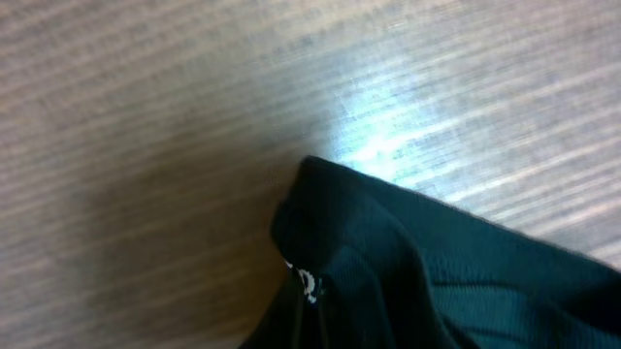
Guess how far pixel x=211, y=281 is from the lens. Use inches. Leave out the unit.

3.9

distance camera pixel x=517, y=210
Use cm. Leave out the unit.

10.3

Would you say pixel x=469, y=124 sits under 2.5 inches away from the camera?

No.

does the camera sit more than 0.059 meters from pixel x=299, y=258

Yes.

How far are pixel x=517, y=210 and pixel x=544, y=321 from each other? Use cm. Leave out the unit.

3.7

